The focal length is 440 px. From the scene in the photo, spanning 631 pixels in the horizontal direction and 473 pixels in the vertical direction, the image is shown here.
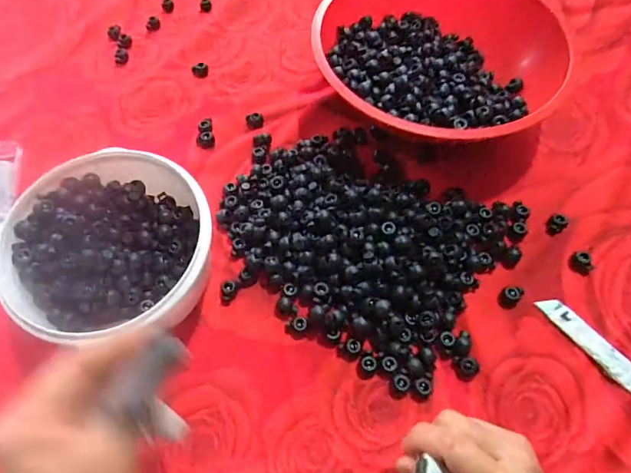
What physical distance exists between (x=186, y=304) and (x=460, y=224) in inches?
10.04

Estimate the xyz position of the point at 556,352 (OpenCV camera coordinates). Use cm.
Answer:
(19.6, 9.4, 36.8)

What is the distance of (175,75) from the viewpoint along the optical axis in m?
0.511

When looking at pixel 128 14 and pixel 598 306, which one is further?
pixel 128 14

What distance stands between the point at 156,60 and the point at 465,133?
1.226ft

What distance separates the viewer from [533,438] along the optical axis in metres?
0.342

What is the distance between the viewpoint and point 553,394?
1.161ft

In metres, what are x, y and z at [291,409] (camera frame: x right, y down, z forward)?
(-0.020, 0.139, 0.352)

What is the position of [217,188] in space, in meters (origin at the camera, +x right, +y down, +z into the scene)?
(-0.100, -0.049, 0.439)

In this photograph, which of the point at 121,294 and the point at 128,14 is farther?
the point at 128,14

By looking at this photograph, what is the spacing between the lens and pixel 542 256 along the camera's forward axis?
405 mm

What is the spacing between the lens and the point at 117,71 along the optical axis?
0.512 m

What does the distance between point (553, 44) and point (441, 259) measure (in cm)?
24.4

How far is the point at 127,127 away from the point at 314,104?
20.8cm

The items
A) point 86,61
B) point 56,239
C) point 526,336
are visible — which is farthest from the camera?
point 86,61

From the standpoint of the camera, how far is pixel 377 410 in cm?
35.5

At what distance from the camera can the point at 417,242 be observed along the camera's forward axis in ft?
1.249

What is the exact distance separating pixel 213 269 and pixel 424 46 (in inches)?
12.61

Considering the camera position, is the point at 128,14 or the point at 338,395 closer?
the point at 338,395

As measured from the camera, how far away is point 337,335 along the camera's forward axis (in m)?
0.374

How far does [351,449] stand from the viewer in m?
0.340

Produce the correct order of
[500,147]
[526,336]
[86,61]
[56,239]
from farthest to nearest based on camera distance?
[86,61] > [500,147] > [526,336] > [56,239]

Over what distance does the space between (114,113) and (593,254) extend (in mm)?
510
